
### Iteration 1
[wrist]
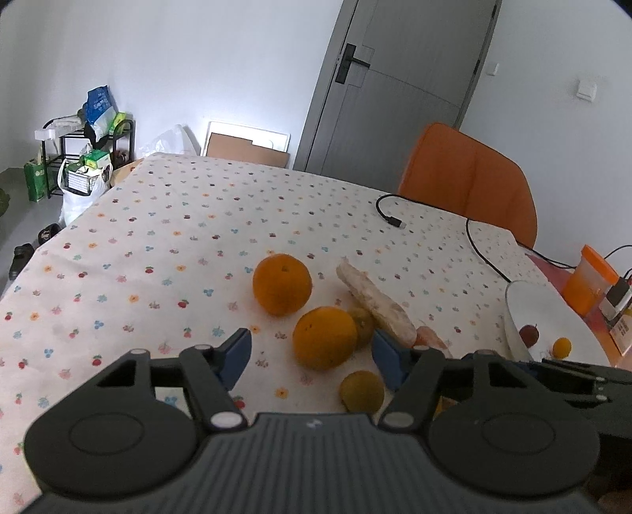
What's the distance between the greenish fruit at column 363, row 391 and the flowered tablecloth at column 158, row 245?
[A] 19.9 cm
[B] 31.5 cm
[A]
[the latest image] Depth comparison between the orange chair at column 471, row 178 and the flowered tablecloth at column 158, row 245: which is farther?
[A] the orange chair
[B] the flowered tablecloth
[A]
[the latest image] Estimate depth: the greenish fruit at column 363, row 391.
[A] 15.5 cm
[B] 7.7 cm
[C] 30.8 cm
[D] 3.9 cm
[A]

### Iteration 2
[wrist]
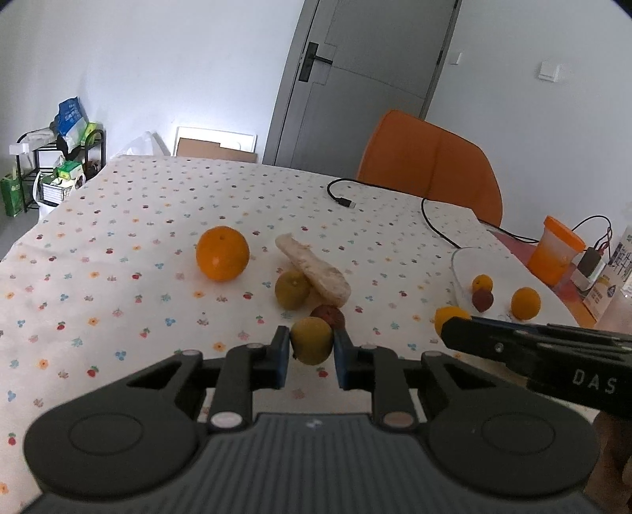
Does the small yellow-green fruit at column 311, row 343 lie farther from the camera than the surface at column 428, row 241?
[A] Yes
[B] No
[B]
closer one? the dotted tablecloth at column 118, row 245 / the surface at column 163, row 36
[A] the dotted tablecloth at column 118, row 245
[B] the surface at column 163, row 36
[A]
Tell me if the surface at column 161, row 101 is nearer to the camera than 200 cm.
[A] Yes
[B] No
[A]
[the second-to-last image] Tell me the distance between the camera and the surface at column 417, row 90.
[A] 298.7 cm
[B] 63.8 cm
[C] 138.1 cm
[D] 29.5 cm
[C]
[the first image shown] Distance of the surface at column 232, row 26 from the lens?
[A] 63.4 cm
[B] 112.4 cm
[B]
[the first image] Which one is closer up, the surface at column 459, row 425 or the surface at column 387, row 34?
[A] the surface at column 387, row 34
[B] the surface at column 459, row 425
[B]
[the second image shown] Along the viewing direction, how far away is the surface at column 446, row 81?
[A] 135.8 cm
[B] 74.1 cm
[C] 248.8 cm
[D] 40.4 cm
[A]
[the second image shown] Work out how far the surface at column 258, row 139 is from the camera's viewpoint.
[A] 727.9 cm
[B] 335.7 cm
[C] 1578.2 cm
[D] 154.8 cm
[D]
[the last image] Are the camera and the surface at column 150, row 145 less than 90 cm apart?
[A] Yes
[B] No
[B]
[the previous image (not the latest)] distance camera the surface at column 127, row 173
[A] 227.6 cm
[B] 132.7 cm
[B]
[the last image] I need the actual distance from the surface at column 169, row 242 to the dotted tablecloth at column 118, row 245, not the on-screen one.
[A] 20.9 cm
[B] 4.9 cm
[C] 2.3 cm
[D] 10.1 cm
[B]
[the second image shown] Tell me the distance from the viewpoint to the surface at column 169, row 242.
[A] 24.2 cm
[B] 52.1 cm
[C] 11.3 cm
[A]
